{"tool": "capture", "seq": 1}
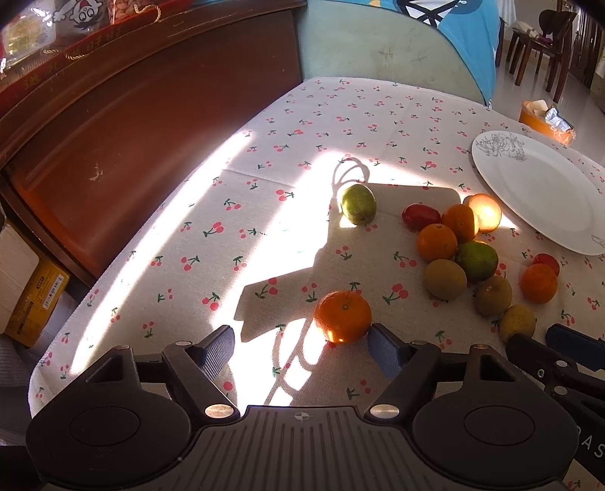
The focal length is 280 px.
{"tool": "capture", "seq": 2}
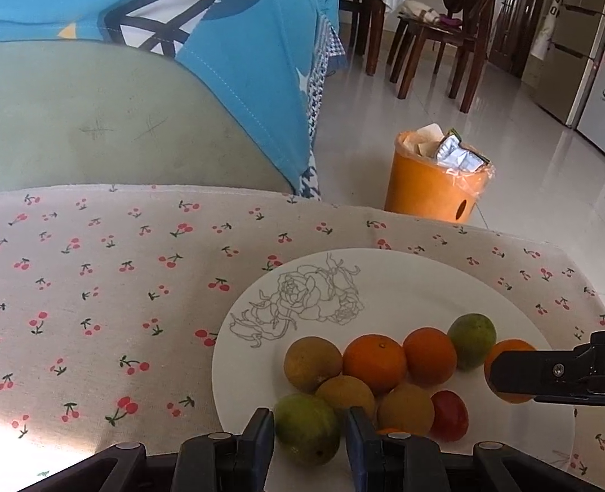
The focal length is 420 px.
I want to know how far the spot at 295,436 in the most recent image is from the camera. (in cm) 14.0
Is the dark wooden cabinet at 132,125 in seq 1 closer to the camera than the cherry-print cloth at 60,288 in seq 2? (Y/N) Y.
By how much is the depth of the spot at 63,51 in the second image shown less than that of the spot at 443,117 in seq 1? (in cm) 5.0
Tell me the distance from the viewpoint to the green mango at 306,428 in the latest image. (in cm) 13.9
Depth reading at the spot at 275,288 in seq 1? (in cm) 19.7
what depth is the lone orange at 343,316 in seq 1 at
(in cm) 15.6
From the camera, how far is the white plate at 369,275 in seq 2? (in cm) 28.2
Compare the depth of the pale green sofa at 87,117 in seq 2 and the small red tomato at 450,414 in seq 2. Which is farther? pale green sofa
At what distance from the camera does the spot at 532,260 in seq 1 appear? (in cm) 18.6
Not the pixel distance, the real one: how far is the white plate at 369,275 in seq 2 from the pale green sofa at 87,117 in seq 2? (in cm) 26.2
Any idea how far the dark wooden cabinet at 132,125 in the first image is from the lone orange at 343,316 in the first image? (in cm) 24.0
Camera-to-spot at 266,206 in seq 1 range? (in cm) 24.1
